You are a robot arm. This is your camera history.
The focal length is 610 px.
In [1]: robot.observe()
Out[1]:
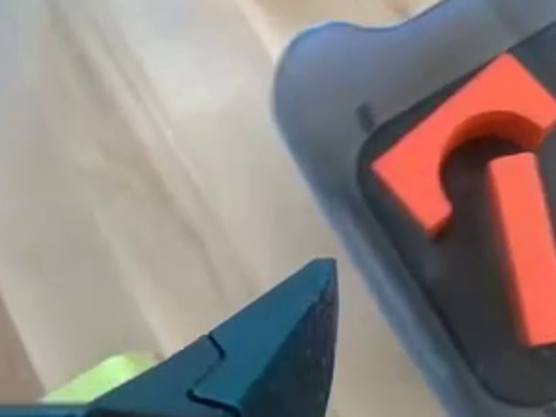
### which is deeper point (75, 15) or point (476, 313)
Point (75, 15)

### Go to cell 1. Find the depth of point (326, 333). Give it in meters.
Around 0.093 meters

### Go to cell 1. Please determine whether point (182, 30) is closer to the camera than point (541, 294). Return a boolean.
False

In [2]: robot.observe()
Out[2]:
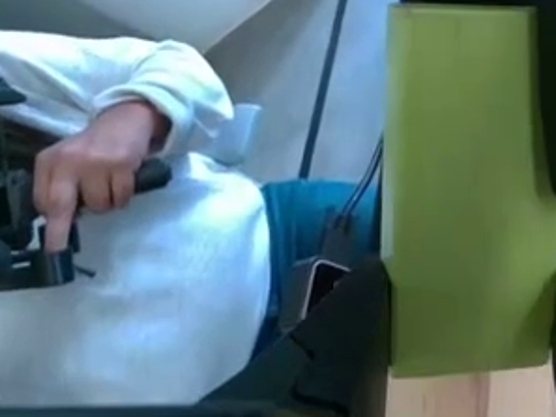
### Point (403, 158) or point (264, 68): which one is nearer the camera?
Point (403, 158)

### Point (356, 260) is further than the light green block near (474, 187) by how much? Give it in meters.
Around 0.307 meters

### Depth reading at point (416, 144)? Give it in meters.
Around 0.088 meters

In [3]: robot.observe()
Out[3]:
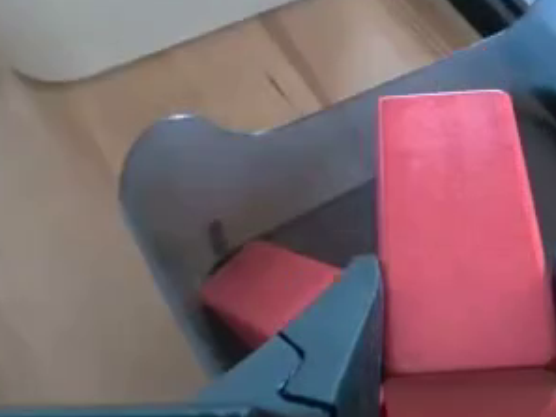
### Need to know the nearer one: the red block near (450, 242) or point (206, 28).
The red block near (450, 242)

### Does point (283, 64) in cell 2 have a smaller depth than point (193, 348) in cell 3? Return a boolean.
False

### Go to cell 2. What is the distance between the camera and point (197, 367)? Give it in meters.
Around 0.606 meters

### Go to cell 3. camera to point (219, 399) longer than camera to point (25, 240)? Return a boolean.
False

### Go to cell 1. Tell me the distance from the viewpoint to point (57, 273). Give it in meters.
Around 0.257 meters

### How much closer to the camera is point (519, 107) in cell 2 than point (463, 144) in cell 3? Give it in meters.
0.031 meters

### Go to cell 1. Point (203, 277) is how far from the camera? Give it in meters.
Around 0.245 meters

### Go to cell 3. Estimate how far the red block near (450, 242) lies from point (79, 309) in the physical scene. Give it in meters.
Around 0.163 meters

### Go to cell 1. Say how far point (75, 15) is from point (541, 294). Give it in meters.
Around 0.222 meters

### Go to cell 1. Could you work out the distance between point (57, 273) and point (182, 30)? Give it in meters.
Around 0.110 meters

